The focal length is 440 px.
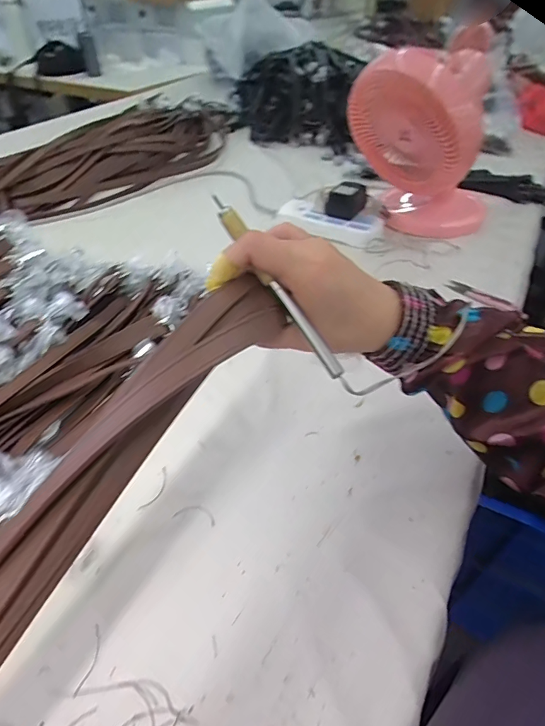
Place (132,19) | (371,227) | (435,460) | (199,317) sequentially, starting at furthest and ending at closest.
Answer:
(132,19)
(371,227)
(435,460)
(199,317)

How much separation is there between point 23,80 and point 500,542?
7.105 ft

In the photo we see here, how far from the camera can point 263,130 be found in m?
1.190

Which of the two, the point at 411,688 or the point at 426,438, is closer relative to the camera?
the point at 411,688

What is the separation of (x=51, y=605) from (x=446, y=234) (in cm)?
71.6

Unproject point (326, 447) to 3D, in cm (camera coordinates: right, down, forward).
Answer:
(5.4, 8.4, 43.3)

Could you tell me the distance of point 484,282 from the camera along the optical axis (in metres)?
0.705

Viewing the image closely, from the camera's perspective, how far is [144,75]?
1720 mm

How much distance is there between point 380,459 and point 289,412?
0.339ft

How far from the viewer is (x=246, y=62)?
4.770 feet

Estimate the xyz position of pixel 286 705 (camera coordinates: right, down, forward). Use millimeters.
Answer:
(9, 221, 281)

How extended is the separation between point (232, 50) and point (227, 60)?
39 millimetres

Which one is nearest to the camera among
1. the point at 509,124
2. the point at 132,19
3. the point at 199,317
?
the point at 199,317

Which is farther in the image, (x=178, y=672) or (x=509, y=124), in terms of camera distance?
(x=509, y=124)

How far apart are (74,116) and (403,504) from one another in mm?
1244

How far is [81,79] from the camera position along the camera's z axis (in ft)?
5.431

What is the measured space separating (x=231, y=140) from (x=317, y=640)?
3.804ft

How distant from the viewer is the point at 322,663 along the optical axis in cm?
29.5

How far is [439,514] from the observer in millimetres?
380

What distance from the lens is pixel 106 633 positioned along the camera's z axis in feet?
1.034

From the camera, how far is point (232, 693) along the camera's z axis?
0.287 meters

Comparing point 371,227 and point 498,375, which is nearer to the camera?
point 498,375

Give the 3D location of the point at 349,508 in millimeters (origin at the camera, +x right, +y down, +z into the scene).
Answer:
(67, 128, 381)
